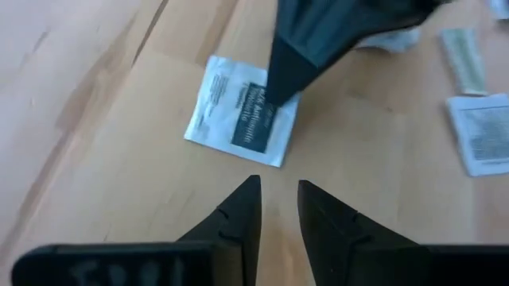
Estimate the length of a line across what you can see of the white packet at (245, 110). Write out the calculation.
Physical span ≈ 6.0 cm
Opposite edges: (198, 95), (292, 126)
Span in pixels = √((292 − 198)² + (126 − 95)²) = 99 px
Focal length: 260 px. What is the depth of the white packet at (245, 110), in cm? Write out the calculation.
Depth = focal length × physical span ÷ span in pixels = 260 × 6.0 ÷ 99 = 15.8 cm
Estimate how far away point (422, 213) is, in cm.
15.0
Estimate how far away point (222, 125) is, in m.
0.150
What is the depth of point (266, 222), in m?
0.137
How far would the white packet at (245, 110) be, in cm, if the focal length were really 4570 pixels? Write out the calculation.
Depth = focal length × physical span ÷ span in pixels = 4570 × 6.0 ÷ 99 = 277.0 cm
